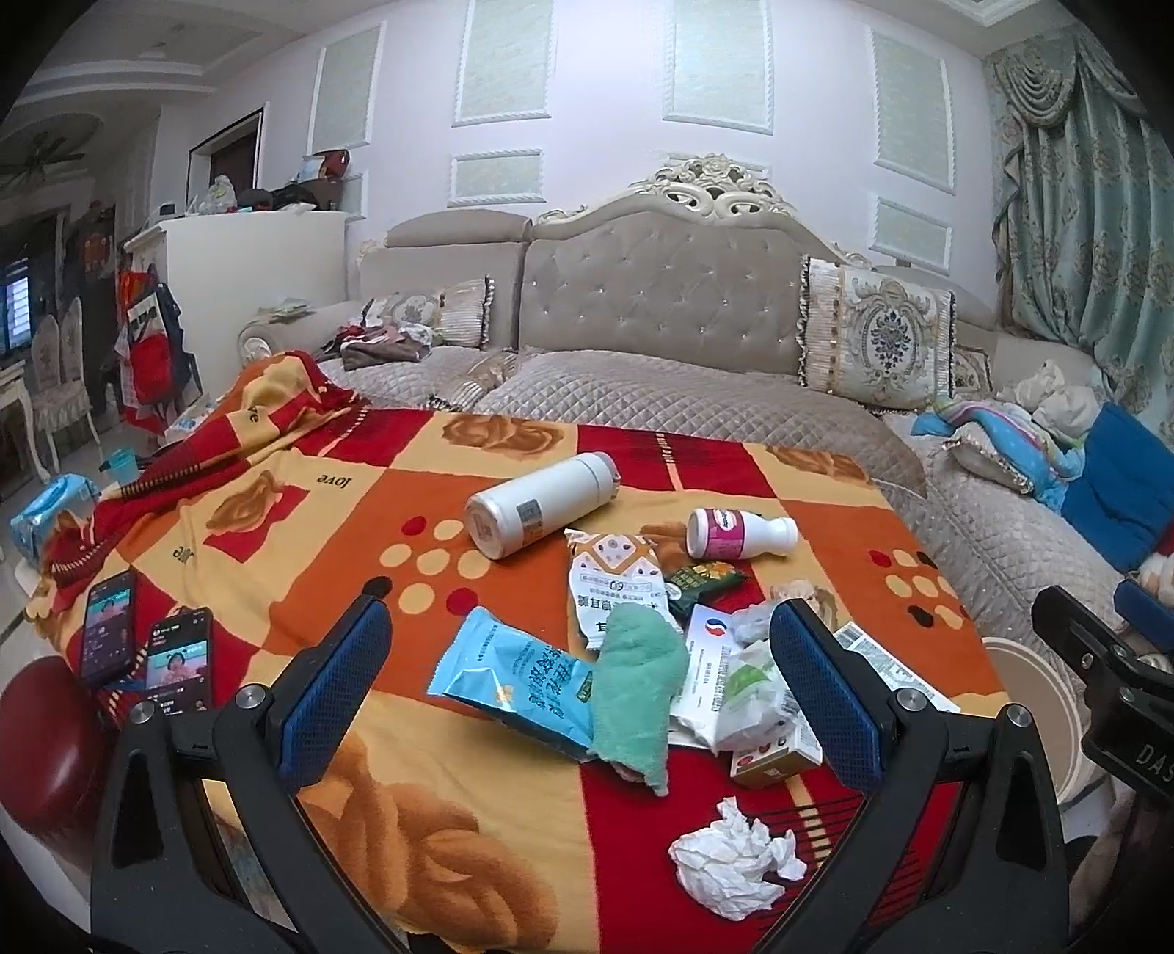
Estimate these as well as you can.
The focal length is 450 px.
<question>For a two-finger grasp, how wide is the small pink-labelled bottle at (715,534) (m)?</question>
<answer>My estimate is 0.045 metres.</answer>
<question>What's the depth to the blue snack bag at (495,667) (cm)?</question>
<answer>22.7 centimetres, roughly.</answer>
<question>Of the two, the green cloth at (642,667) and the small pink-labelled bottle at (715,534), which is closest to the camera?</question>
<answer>The green cloth is closest.</answer>
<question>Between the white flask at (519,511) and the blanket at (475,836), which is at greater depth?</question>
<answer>It's the white flask.</answer>
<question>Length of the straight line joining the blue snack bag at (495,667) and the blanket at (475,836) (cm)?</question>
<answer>10.3 centimetres</answer>
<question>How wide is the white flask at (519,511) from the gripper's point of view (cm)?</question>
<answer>The white flask at (519,511): about 6.0 centimetres.</answer>
